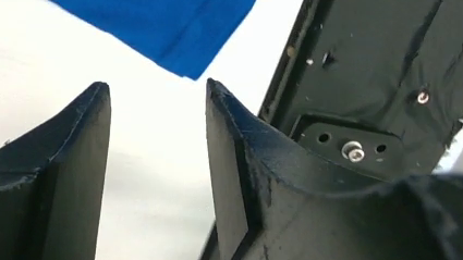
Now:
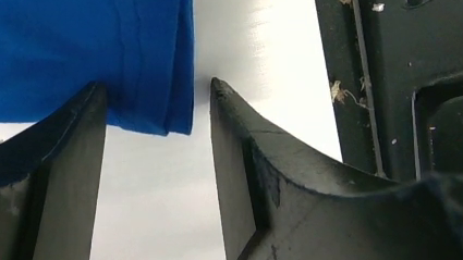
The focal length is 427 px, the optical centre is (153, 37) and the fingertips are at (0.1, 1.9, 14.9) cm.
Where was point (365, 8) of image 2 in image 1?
[301, 60]
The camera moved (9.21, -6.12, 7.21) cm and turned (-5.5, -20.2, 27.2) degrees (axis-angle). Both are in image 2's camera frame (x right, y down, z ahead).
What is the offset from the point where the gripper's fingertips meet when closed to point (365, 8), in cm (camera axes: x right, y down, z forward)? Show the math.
Same point in image 1: (301, 60)
Lens distortion: small
Without the rotation = (301, 60) rotated by (5.5, 20.2, -27.2) degrees = (480, -106)
Disparity in x = 480 - 365 = 115 px
Pixels from centre = 480 - 153 = 327 px
Depth = (focal length · move right - pixels from centre · move ahead) / disparity = (427 · 9.21 - 327 · 7.21) / 115 = (3932.67 - 2357.67) / 115 = 1575 / 115 = 13.7 cm
Right of the camera = (x - centre x) · depth / focal length = (365 - 153) · 13.7 / 427 = 6.8 cm
Down from the camera = (y - centre y) · depth / focal length = (8 - 37) · 13.7 / 427 = -0.9 cm
From the fingertips = (right, down, depth) - fingertips = (6.8, -0.9, 13.7) - (0.1, 1.9, 14.9) = (6.7, -2.8, -1.2) cm
Between the fingers? no
